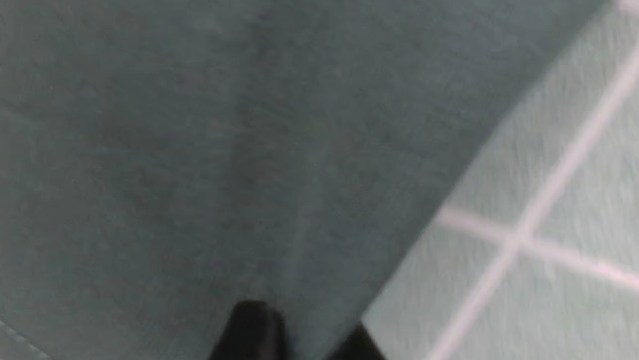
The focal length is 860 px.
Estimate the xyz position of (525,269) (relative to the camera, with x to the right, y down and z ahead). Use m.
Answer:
(0.037, 0.016, 0.157)

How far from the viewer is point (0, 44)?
13.8cm

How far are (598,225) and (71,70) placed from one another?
9.3 cm

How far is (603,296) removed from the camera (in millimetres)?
159

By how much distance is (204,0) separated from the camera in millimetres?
133

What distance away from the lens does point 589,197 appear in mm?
150

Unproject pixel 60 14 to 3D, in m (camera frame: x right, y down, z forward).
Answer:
(-0.041, -0.026, 0.135)

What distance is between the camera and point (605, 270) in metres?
0.157

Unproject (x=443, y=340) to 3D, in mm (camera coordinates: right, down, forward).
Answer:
(23, 30, 165)

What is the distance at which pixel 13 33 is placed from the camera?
137mm

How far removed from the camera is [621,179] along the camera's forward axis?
0.485 feet

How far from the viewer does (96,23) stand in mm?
136

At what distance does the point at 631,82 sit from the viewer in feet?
0.458
